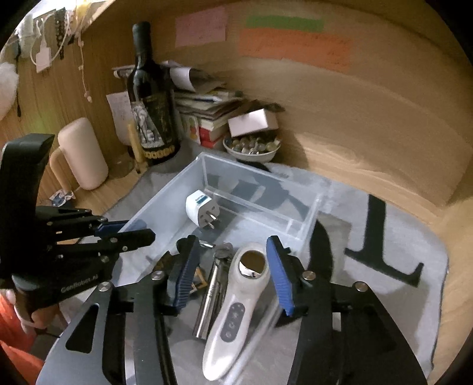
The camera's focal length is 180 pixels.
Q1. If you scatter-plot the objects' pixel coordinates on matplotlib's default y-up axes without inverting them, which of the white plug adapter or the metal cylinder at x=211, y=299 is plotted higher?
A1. the metal cylinder

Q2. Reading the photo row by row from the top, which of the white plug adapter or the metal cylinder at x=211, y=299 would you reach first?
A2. the white plug adapter

